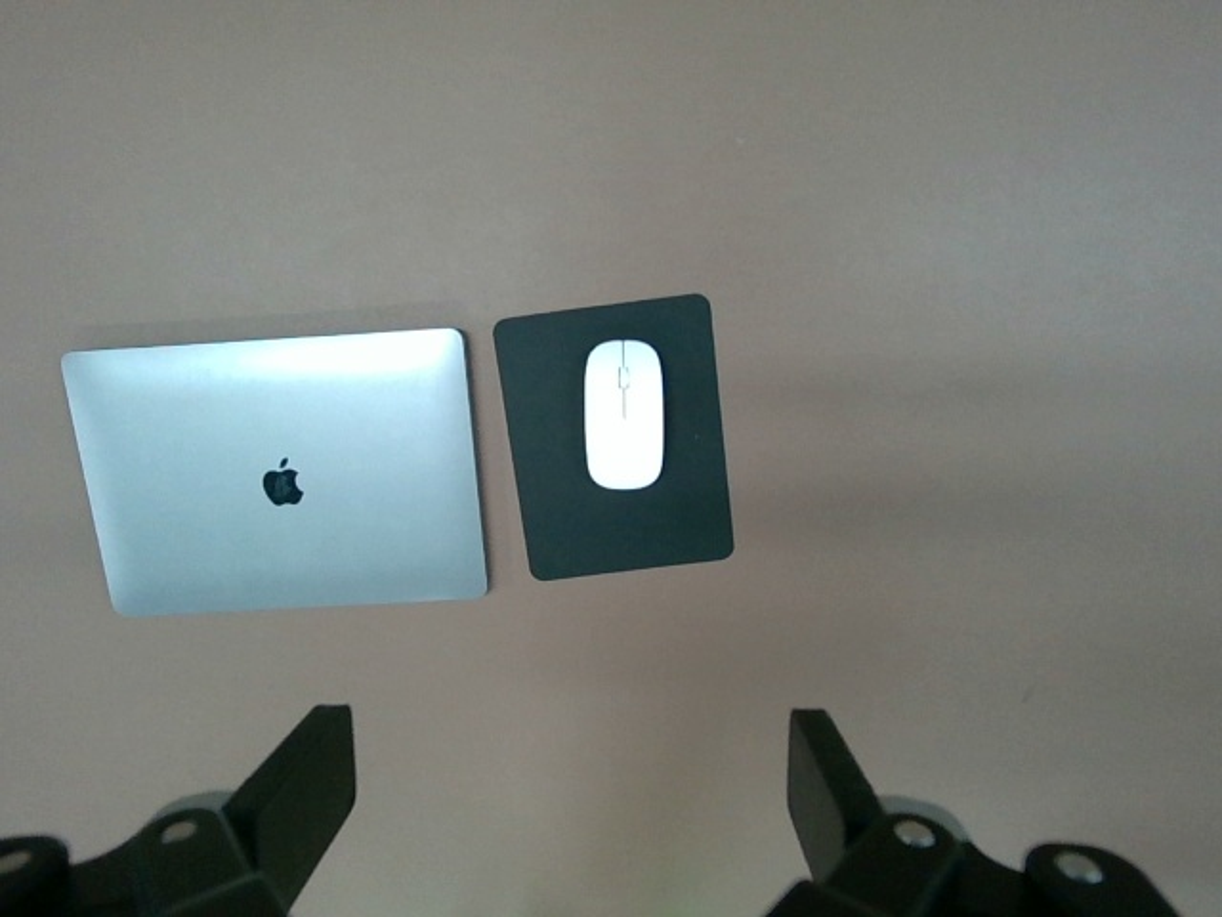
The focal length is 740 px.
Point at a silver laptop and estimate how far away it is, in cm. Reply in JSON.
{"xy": [294, 472], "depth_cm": 57.0}
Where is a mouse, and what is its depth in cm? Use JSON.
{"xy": [625, 434], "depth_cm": 54.7}
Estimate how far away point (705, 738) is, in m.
0.624
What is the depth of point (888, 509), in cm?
58.7
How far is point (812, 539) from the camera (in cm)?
59.1
